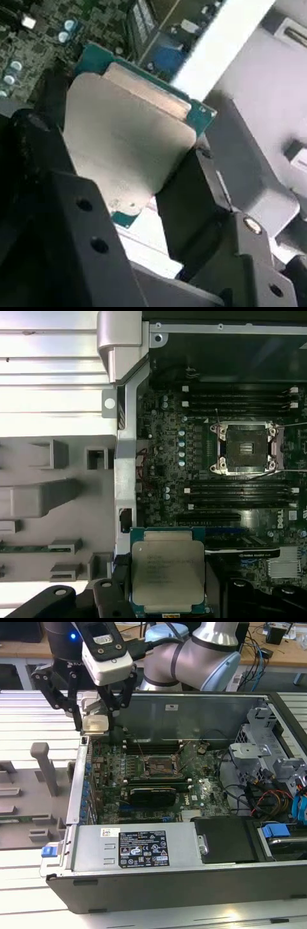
[INFO] est. distance the cpu at (126, 139) to the spot at pixel (246, 210): 137 millimeters
[INFO] distance from the spot at pixel (5, 47) to the spot at pixel (276, 286): 286 millimeters
[INFO] the cpu at (126, 139) camera range: 142 millimeters
[INFO] camera range to the spot at pixel (131, 104): 137 millimeters
[INFO] depth margin the spot at pixel (191, 195) over the spot at pixel (276, 286): 41 millimeters
[INFO] deeper object, the spot at pixel (295, 148) vs the spot at pixel (5, 47): The spot at pixel (295, 148)
[INFO] the spot at pixel (56, 25)/the spot at pixel (246, 210) farther from lens: The spot at pixel (56, 25)
